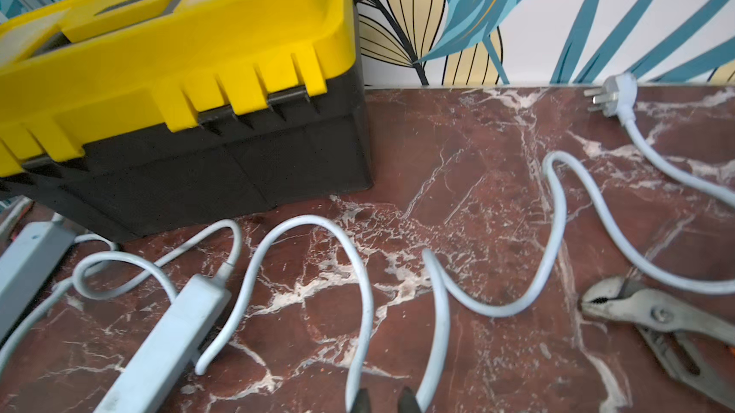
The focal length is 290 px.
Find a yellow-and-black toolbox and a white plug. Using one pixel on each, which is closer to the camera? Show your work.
Yellow-and-black toolbox: pixel (171, 104), depth ≈ 20.2 cm
White plug: pixel (614, 97), depth ≈ 28.4 cm
Comparison: 20.2 < 28.4
Closer: yellow-and-black toolbox
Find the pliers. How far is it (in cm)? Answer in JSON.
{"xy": [620, 299], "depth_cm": 20.5}
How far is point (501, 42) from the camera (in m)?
0.36
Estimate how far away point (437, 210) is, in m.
0.29
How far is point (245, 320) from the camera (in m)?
0.27
